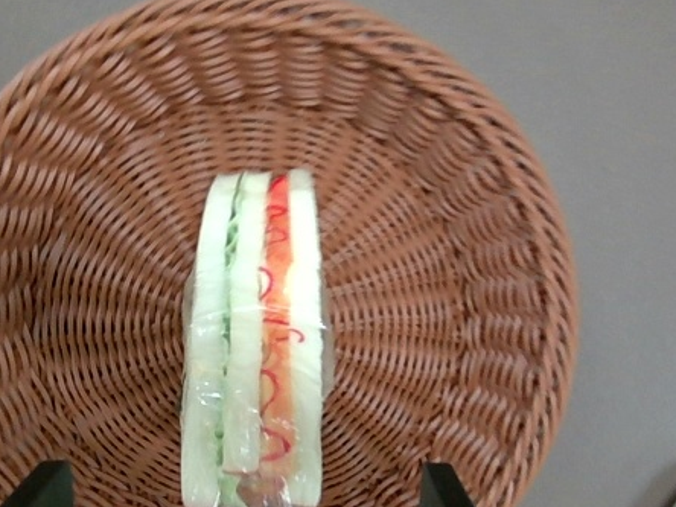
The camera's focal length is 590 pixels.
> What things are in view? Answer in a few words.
Wrapped sandwich, wicker basket, gripper tips, grey surface
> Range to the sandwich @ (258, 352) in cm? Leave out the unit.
21.9
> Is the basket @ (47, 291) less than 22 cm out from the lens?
No
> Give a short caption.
Wrapped sandwich in a wicker basket
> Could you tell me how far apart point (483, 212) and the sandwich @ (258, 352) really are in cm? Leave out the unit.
13.3
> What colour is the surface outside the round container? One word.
Grey
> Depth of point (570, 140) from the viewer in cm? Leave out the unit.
32.8
